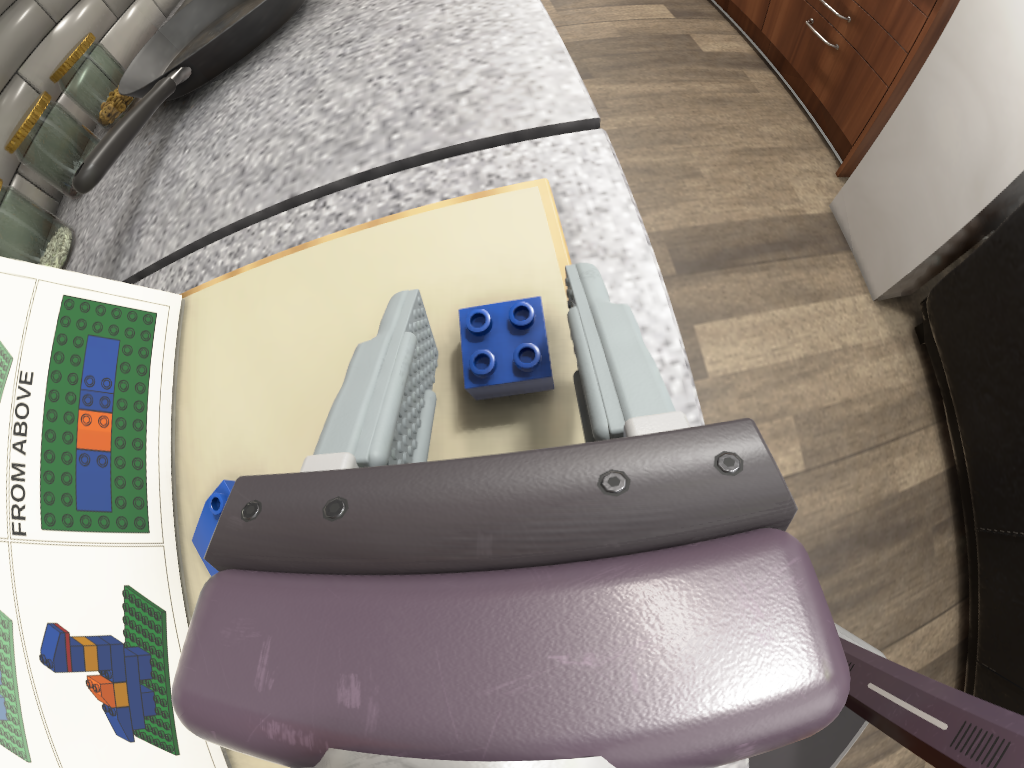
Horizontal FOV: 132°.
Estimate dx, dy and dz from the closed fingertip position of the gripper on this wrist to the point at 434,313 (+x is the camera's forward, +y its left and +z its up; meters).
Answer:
(0.038, 0.029, 0.006)

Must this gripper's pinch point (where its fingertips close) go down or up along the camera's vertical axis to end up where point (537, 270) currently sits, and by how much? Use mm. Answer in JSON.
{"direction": "up", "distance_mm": 24}

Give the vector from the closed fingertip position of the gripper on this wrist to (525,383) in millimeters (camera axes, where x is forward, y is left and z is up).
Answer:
(9, -10, -25)

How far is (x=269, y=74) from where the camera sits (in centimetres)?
29.1

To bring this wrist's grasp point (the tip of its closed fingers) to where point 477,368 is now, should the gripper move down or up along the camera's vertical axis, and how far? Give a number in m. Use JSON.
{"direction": "down", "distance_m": 0.019}

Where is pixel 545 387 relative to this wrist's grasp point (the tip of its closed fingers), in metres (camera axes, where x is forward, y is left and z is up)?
(0.018, -0.018, -0.026)

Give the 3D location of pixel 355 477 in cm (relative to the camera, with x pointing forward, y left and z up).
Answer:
(7.0, 2.6, -1.6)

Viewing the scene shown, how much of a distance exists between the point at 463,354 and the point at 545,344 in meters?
0.030

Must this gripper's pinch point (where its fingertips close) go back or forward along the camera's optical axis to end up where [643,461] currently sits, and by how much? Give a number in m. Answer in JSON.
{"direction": "back", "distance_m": 0.088}

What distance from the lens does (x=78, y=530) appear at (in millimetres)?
132

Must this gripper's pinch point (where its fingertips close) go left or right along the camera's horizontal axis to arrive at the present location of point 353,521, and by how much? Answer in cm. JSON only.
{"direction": "left", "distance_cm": 1.9}

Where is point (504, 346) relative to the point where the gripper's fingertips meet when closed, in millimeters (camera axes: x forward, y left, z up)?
(9, -2, -11)

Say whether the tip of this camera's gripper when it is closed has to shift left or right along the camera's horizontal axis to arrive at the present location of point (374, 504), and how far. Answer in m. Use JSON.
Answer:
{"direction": "left", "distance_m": 0.016}

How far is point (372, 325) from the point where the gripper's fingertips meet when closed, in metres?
0.071

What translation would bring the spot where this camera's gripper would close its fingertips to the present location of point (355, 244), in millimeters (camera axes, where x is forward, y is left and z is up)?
(54, 73, 44)

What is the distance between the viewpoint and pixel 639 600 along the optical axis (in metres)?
0.047

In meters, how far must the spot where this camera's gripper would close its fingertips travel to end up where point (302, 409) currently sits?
0.103

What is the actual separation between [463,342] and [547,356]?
3.1cm

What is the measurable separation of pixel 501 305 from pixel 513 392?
0.034 m

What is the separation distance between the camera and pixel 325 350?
0.192 meters
